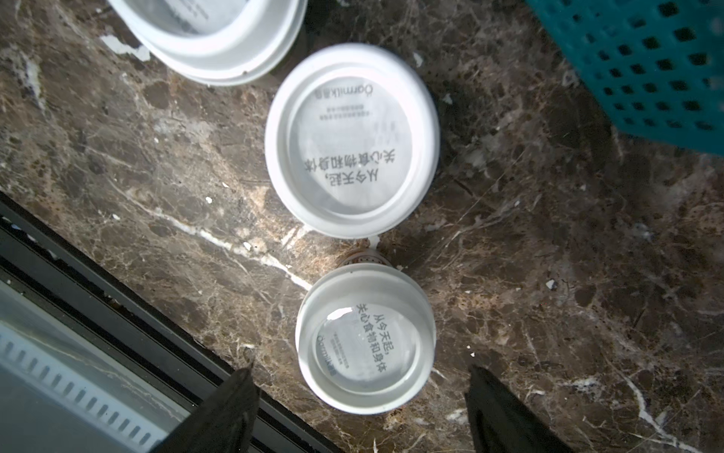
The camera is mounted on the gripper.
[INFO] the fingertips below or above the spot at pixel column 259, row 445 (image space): above
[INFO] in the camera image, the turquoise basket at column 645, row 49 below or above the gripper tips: above
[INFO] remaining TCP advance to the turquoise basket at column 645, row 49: 0.06 metres
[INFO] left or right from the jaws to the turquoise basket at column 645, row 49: right
